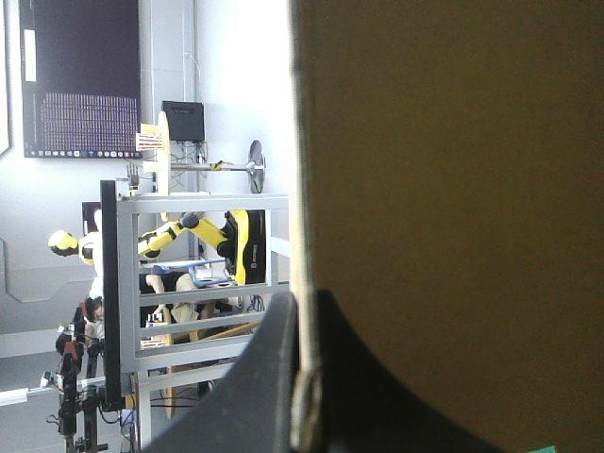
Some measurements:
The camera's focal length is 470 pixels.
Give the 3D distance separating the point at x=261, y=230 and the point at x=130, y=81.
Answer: 3.40 m
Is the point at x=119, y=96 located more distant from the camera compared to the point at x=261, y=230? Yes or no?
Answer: Yes
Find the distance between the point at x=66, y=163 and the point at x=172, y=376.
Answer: 4.47 m
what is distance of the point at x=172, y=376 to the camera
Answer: 2.29 m
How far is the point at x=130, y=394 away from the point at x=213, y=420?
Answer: 2.24 m
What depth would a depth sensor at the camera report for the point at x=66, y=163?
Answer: 5.89 m
